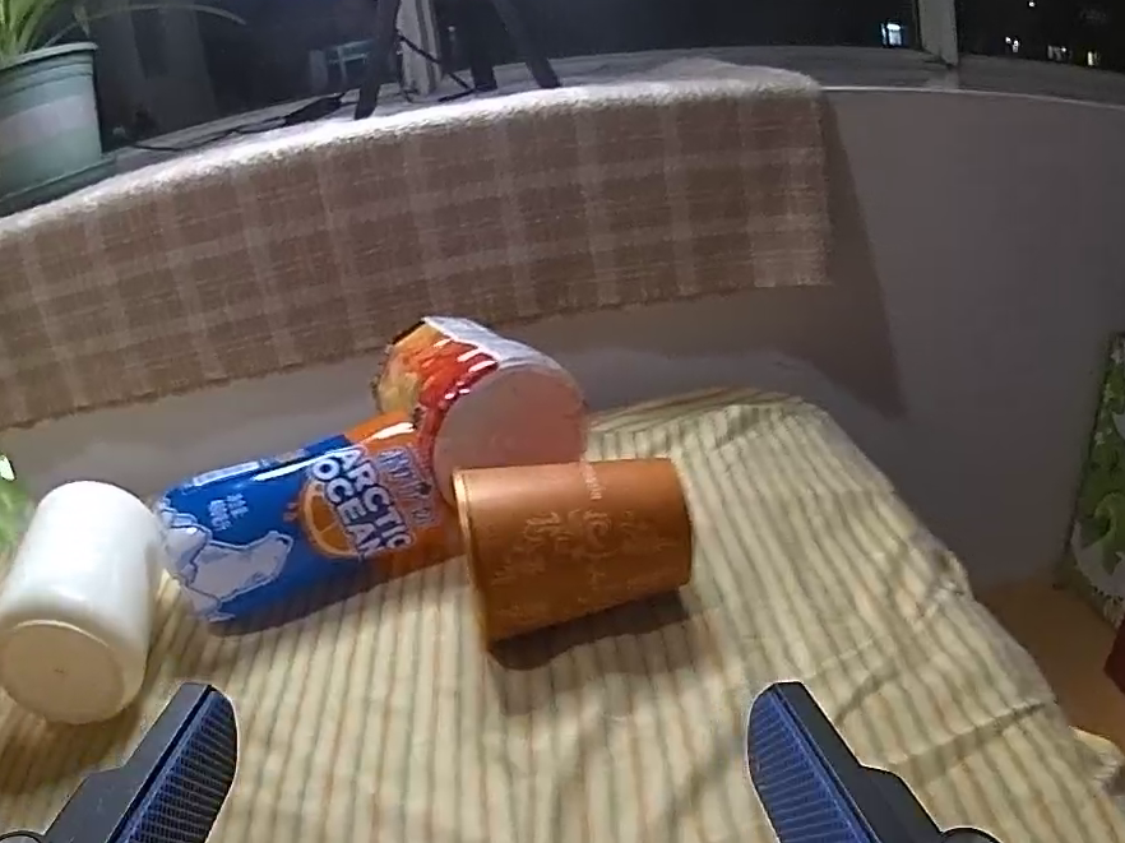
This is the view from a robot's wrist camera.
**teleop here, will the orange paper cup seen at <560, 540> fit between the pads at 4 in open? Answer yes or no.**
Yes

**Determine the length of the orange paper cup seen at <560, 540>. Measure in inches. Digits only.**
3.2

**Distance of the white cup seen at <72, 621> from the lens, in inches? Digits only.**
10.5

